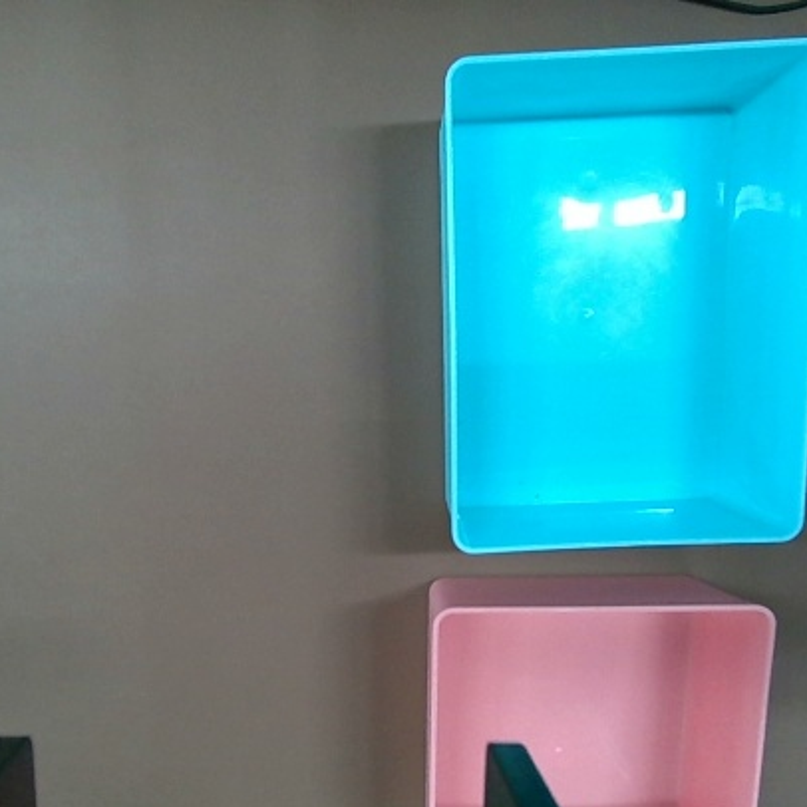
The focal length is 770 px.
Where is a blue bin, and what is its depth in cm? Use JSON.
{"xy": [631, 301], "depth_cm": 59.8}
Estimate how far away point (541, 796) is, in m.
0.127
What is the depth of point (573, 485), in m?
0.625
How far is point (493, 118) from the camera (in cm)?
57.2
